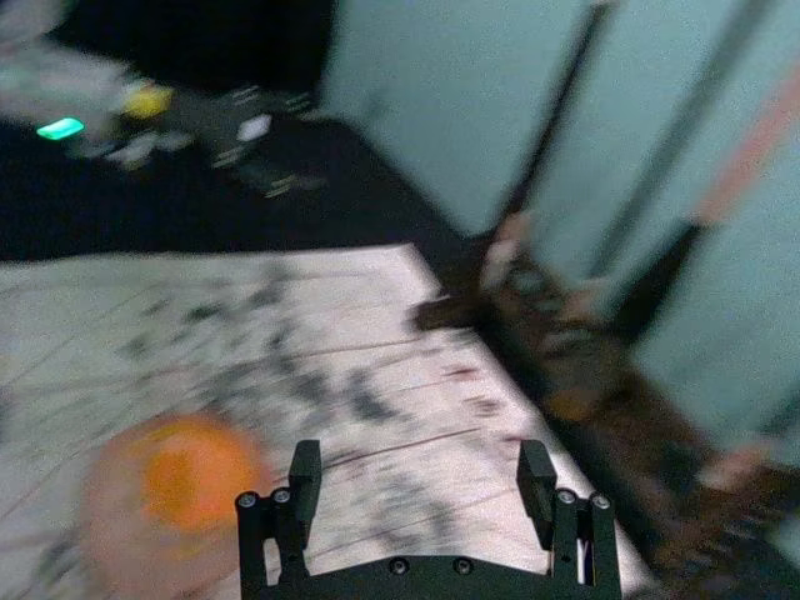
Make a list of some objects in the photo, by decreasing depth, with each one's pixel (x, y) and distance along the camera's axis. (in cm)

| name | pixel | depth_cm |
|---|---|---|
| yellow object | [148, 101] | 34.7 |
| white patterned cloth | [419, 435] | 34.2 |
| yellow object | [196, 468] | 27.3 |
| orange round object | [160, 515] | 25.1 |

